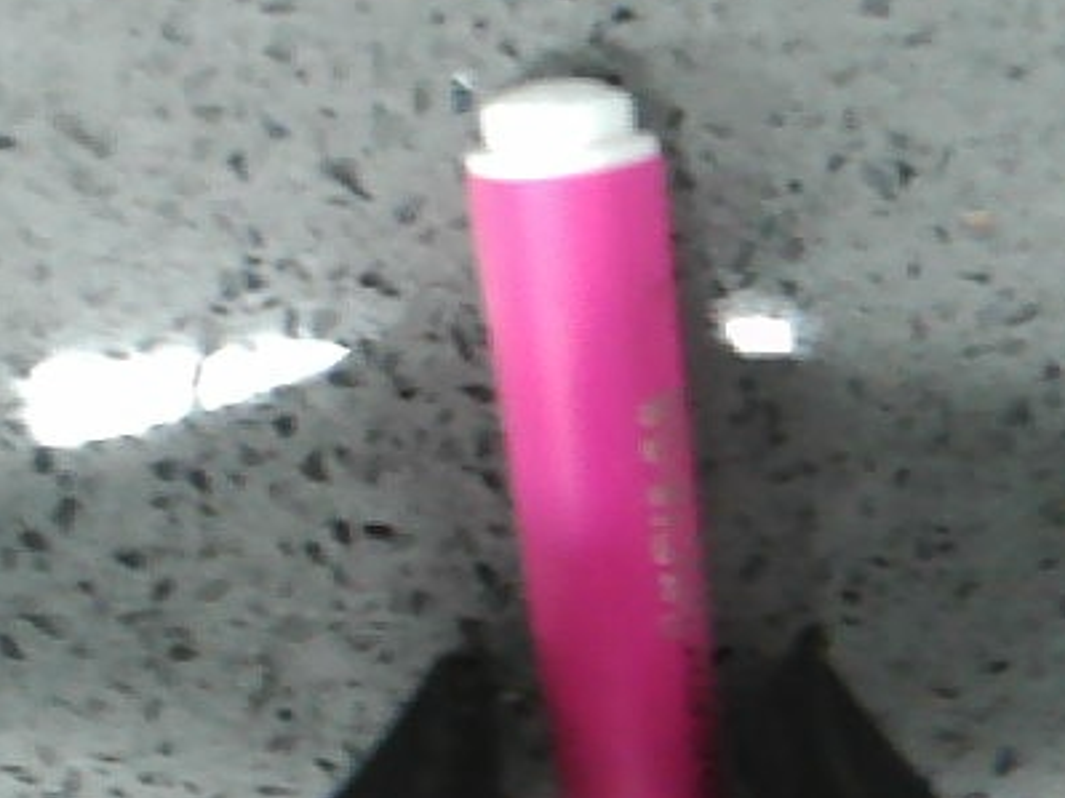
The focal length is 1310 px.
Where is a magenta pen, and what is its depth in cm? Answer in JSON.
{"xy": [564, 177], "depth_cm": 10.0}
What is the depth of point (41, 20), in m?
0.107
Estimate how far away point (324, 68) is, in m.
0.110
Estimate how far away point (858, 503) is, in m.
0.122
